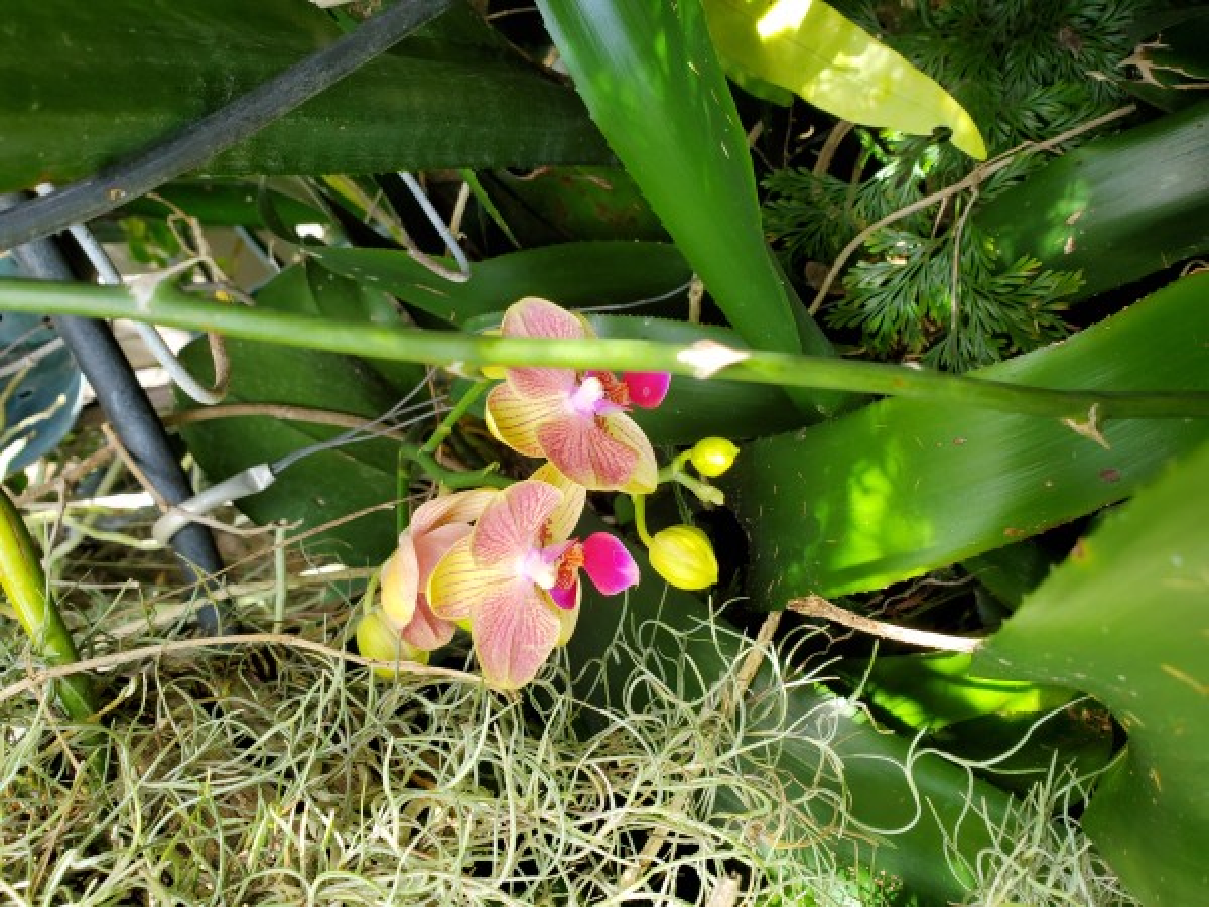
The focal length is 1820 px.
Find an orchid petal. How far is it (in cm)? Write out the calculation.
Pixel: (514, 635)
Opposite edges: (500, 688), (528, 585)
Size in the image = √((528 - 500)² + (688 - 585)²) = 107 px
True size ≈ 4.3 cm
Distance = focal length × true size / size in the image = 1820 × 4.3 / 107 = 73.1 cm
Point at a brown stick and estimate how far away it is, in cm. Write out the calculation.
Pixel: (879, 625)
Opposite edges: (786, 603), (974, 650)
Size in the image = √((974 - 786)² + (650 - 603)²) = 194 px
True size ≈ 8.2 cm
Distance = focal length × true size / size in the image = 1820 × 8.2 / 194 = 76.9 cm
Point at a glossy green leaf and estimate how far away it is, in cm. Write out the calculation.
Pixel: (839, 793)
Opposite edges: (585, 603), (972, 861)
Size in the image = √((972 - 585)² + (861 - 603)²) = 465 px
True size ≈ 19.9 cm
Distance = focal length × true size / size in the image = 1820 × 19.9 / 465 = 77.9 cm
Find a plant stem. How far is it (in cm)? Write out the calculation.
Pixel: (454, 416)
Opposite edges: (424, 452), (484, 381)
Size in the image = √((484 - 424)² + (452 - 381)²) = 93 px
True size ≈ 3.8 cm
Distance = focal length × true size / size in the image = 1820 × 3.8 / 93 = 74.4 cm
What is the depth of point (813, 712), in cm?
78.5
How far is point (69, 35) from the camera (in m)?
0.65
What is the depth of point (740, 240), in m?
0.71
